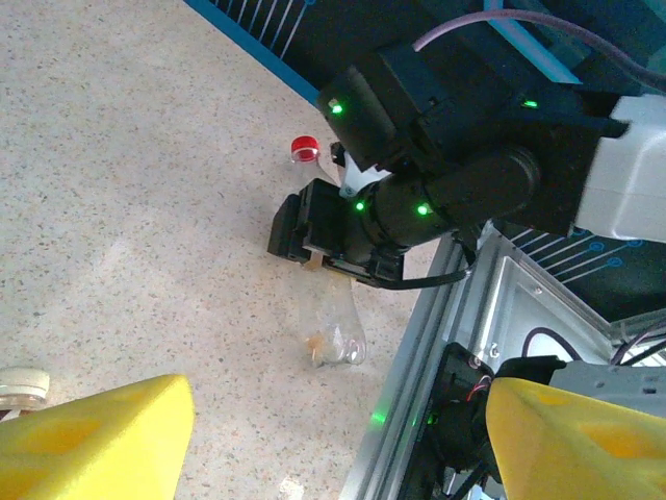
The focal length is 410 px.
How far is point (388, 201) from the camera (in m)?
0.27
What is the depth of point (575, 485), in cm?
6.0
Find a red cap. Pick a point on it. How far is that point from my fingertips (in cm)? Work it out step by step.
Where the fingertips would meet: at (338, 398), depth ≈ 9.3 cm
Red cap: at (304, 146), depth ≈ 44.5 cm
Forward = object depth - fingertip depth = 44.5 - 9.3 = 35.2 cm
Right of the fingertips ≈ -3.3 cm
Down from the fingertips ≈ -14.7 cm
Distance = √(forward² + right² + down²) = √(35.2² + (-3.3)² + (-14.7)²) = 38.3 cm
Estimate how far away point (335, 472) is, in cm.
35.8
